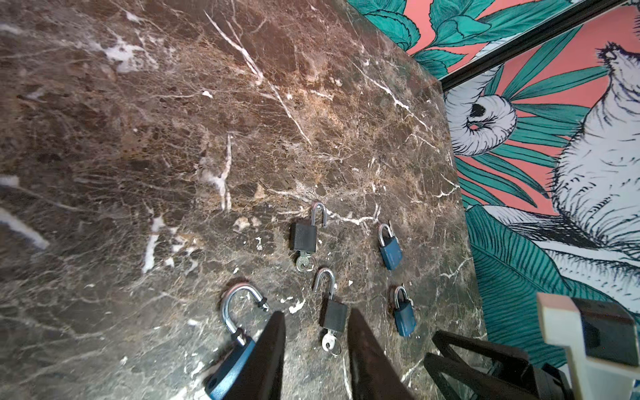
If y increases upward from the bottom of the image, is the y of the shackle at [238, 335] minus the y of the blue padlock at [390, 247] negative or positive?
negative
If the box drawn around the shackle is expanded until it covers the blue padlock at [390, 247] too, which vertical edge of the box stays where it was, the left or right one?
left
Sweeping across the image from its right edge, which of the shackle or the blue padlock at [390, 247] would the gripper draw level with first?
the blue padlock
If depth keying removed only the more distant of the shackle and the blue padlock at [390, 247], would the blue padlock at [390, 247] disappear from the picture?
yes
